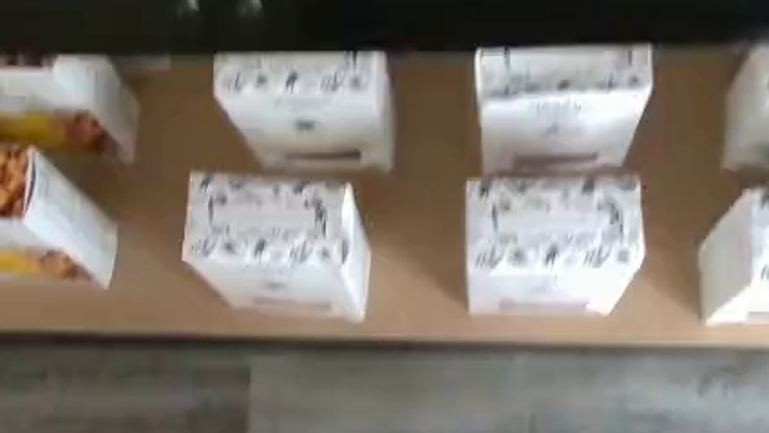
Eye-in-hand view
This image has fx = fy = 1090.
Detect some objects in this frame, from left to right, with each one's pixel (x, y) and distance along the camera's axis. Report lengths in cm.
1. white yellow food box: [297, 247]; 79.6 cm
2. white yellow food box: [306, 111]; 86.8 cm
3. white yellow food box: [536, 245]; 77.3 cm
4. white yellow food box: [578, 107]; 81.8 cm

